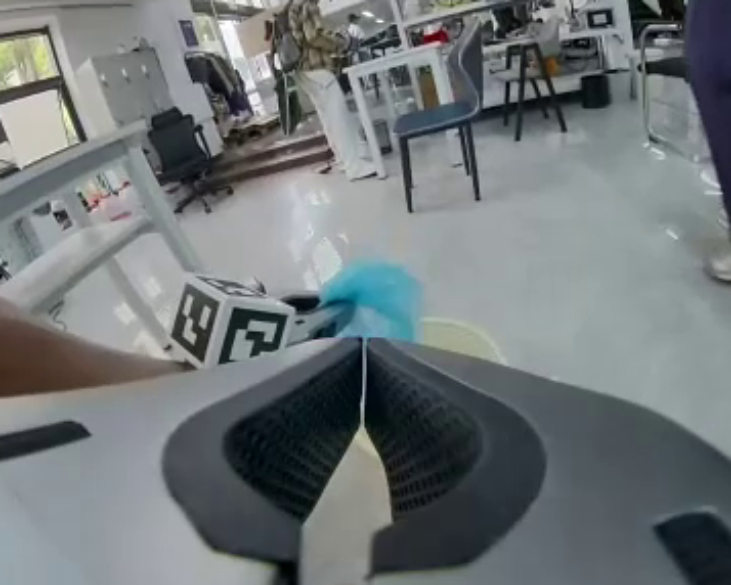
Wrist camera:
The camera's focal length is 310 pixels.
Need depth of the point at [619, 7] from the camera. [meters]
about 1.410 meters
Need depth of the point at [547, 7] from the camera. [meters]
about 3.176 meters
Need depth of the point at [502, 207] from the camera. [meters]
about 1.305 meters
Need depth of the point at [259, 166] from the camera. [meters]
about 3.096 meters
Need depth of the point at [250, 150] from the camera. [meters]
about 3.417 meters
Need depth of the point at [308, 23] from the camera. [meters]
about 1.484 meters
